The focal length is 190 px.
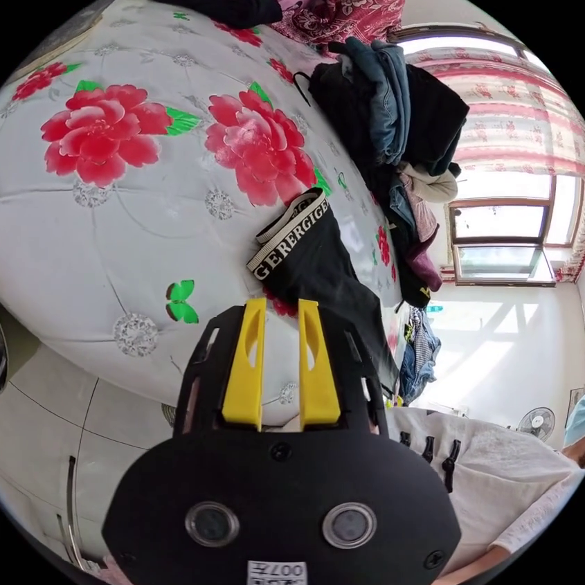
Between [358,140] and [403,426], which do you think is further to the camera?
[358,140]

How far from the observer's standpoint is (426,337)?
1620 millimetres

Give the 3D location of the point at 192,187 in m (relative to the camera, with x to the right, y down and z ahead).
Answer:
(-0.124, -0.133, 0.207)

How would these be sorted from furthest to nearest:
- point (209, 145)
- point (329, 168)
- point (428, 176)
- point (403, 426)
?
point (428, 176)
point (329, 168)
point (403, 426)
point (209, 145)

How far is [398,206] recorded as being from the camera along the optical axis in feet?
2.574

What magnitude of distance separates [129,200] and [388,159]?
0.898 meters

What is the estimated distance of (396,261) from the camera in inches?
42.06

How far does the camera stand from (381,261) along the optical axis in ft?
2.648

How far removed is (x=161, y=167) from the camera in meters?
0.172

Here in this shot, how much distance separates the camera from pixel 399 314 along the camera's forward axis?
115.3cm

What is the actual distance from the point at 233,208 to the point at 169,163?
10.9 cm

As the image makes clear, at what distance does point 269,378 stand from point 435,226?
1.176 meters

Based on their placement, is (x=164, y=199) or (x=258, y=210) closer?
(x=164, y=199)

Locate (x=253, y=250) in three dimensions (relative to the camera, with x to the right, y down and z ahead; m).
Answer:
(-0.057, -0.061, 0.279)

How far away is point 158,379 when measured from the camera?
16.6 cm

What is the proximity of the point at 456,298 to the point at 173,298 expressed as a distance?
403.1 cm

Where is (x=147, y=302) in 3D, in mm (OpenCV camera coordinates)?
(-147, 9, 163)

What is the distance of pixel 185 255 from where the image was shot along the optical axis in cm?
19.9

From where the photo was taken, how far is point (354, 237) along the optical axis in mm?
581

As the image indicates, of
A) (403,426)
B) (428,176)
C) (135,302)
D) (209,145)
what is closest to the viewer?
(135,302)

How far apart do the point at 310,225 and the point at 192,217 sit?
175mm

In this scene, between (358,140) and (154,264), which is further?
(358,140)

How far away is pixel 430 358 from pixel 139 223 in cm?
214.8
